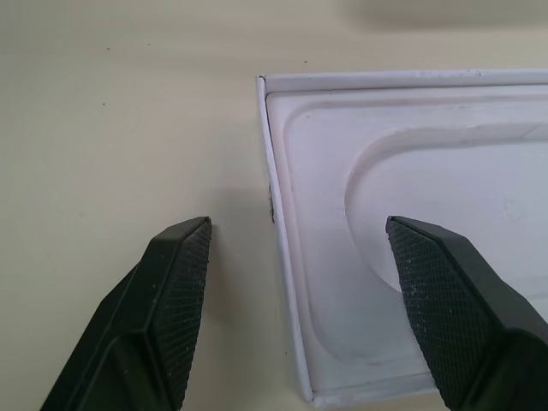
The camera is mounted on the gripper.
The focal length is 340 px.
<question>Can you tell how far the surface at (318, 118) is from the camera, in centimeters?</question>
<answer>Roughly 11.4 cm.</answer>
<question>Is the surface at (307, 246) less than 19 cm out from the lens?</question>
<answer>yep</answer>
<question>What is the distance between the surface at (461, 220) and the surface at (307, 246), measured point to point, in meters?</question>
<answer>About 0.062 m.</answer>
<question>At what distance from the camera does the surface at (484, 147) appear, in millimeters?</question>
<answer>I'd estimate 130 mm.</answer>
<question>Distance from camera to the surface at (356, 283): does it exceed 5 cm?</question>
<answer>yep</answer>
